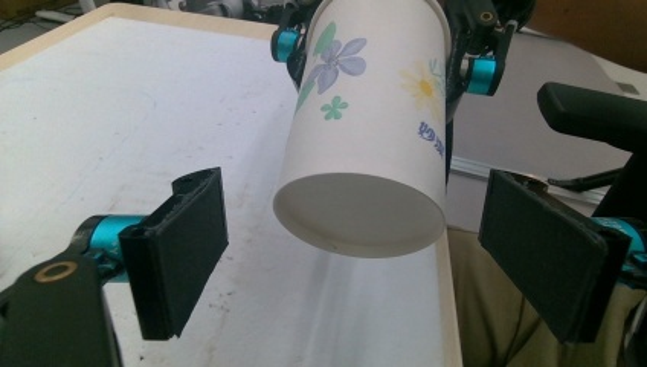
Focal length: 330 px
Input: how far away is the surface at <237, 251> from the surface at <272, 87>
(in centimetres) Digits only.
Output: 24.0
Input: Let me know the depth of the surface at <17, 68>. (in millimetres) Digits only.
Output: 394
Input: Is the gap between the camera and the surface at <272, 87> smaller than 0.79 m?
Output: Yes.
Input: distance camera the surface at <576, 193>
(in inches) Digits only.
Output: 44.0
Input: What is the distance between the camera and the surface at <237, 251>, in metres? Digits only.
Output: 0.247
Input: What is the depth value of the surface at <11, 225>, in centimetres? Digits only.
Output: 24.5
